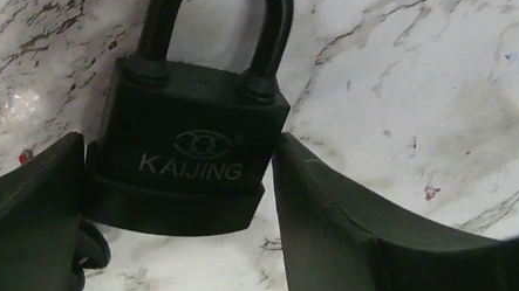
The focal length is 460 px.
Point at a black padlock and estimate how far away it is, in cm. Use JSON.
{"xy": [179, 156], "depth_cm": 13.1}
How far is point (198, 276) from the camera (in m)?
0.20
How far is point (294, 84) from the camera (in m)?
0.16
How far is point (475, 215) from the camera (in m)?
0.20
